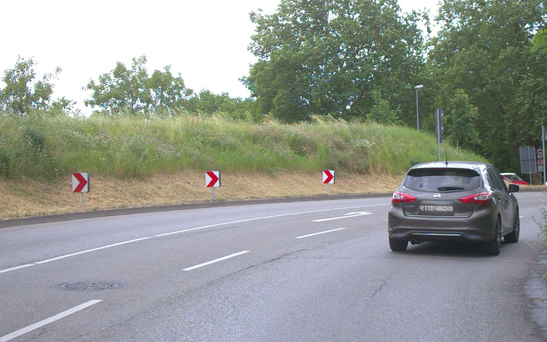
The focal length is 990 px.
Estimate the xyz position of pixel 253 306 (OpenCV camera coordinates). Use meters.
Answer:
(-0.21, 1.40, 10.36)

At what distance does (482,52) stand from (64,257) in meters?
68.1

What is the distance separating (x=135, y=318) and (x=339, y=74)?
200ft

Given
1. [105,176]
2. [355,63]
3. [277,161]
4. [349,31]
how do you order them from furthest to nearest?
[355,63]
[349,31]
[277,161]
[105,176]

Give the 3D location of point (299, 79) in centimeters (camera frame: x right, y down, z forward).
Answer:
(185, -647, 7003)

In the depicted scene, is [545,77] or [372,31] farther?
[545,77]

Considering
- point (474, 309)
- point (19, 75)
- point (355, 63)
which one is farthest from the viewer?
point (355, 63)

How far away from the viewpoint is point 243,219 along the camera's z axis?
78.3 ft

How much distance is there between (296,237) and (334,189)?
21.1m

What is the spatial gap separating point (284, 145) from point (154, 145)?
8.39 meters

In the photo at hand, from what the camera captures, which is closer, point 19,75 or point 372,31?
point 19,75

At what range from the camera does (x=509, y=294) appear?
37.3ft

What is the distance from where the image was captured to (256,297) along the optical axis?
35.9 ft

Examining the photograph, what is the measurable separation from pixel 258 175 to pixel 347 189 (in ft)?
15.4

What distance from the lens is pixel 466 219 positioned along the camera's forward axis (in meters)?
15.1

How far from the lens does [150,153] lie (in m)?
33.0

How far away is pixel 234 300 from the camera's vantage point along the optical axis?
10.7 meters

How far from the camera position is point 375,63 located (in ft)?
234

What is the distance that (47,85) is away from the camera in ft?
185

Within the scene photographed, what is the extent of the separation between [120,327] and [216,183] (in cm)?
2289

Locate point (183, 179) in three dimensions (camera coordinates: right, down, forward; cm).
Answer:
(-306, 28, 3360)

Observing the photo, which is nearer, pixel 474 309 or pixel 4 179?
pixel 474 309

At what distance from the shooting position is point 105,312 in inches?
381
